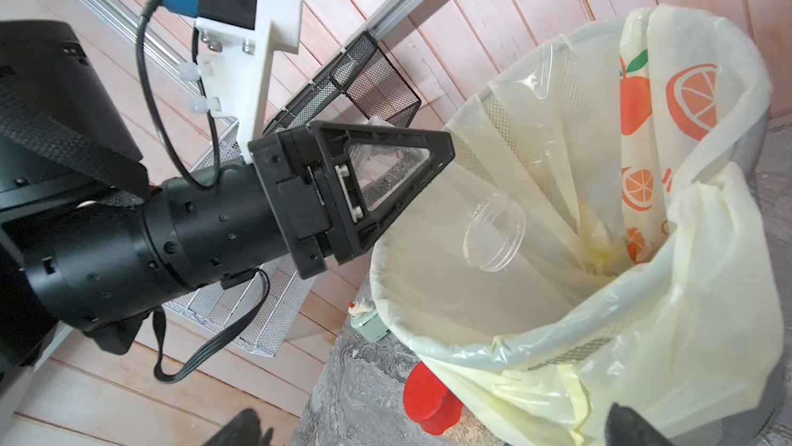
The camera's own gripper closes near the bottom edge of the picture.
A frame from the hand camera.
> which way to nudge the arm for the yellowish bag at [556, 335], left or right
Right
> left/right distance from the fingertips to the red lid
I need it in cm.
Left by 0.8 cm
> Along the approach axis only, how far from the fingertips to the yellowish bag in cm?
5.4 cm
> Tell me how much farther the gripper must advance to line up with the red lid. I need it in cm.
18.9 cm
